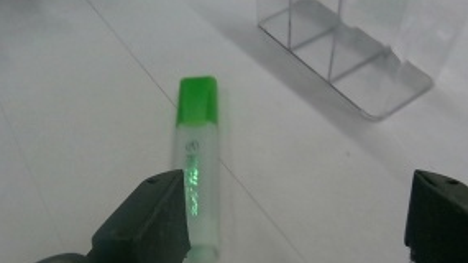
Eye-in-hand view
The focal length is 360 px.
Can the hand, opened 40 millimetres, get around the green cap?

Yes

